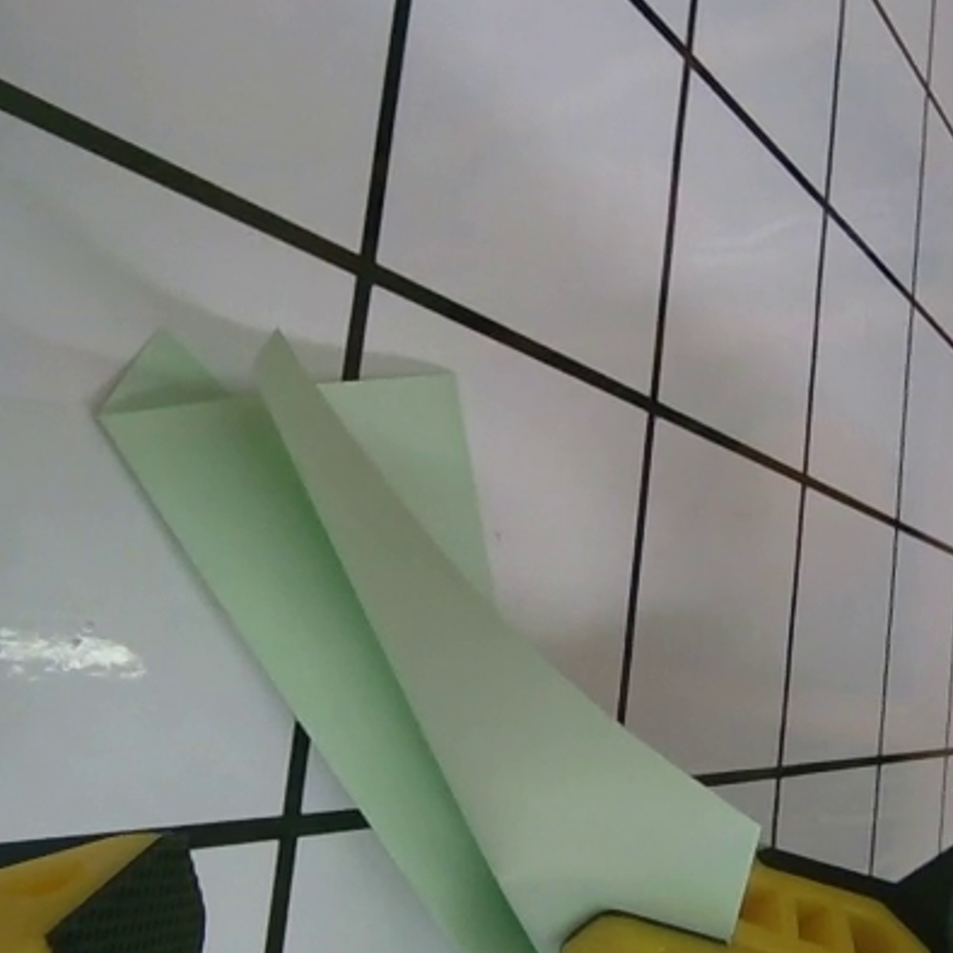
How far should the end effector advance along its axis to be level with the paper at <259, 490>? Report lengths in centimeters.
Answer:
About 7.5 centimeters along the axis.
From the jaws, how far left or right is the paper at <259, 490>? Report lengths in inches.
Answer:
From here, 2.0 inches to the left.
